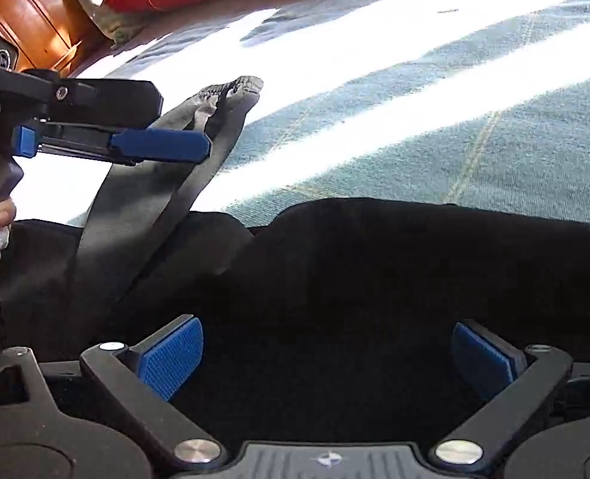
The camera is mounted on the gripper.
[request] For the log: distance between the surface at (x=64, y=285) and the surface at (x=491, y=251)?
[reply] Approximately 30.6 cm
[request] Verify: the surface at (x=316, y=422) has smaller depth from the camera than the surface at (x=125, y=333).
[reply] Yep
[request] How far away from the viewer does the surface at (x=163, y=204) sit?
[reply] Approximately 32.9 cm
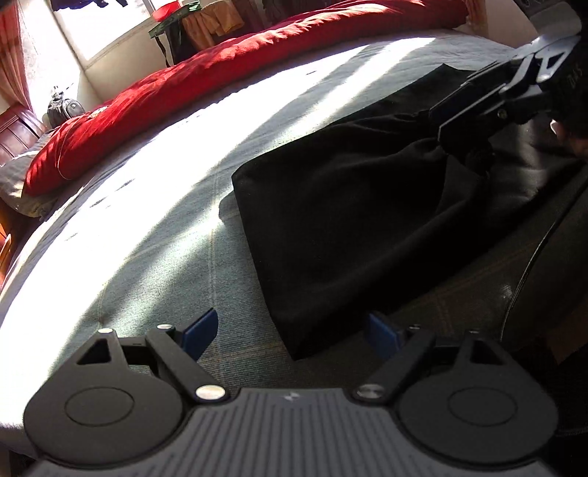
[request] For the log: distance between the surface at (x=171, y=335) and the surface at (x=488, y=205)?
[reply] Approximately 23.6 cm
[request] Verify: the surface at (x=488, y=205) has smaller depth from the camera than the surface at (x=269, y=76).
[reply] Yep
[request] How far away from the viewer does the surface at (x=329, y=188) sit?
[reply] Approximately 21.7 cm
